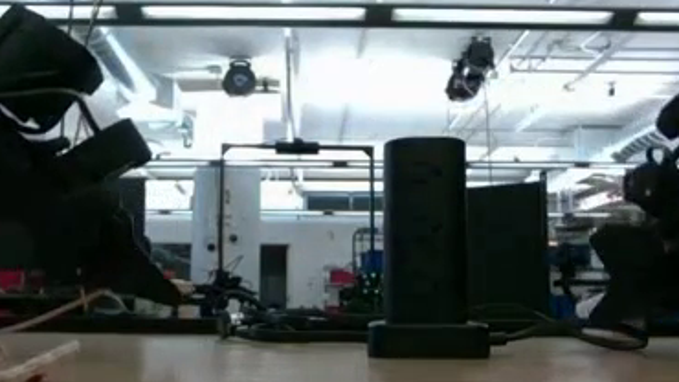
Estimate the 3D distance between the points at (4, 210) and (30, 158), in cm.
4.0
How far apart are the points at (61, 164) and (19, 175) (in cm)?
2.8
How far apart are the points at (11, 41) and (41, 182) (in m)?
0.101
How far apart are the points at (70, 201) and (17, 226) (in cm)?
8.9
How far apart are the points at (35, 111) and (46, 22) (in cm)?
6.1
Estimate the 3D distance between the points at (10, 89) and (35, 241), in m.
0.124
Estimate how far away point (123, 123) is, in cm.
43.0
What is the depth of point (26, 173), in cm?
40.9
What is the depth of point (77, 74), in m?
0.435
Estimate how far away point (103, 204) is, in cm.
36.1
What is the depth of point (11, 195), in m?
0.407
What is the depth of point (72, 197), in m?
0.359
